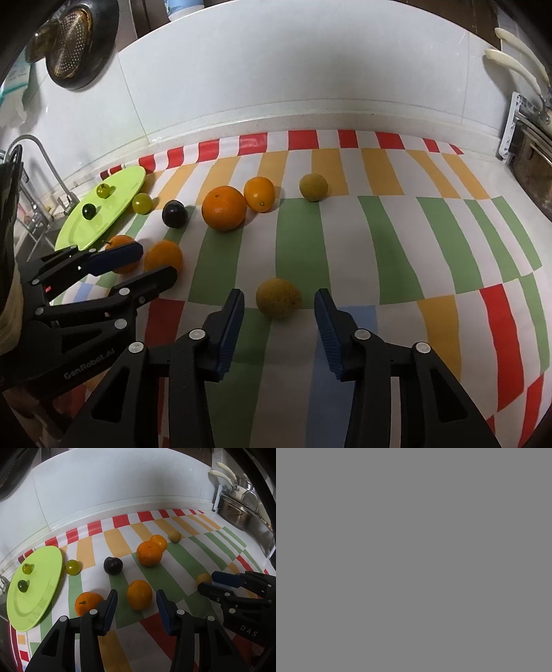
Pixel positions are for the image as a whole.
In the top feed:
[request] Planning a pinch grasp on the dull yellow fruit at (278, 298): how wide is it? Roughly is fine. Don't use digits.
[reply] twenty-seven millimetres
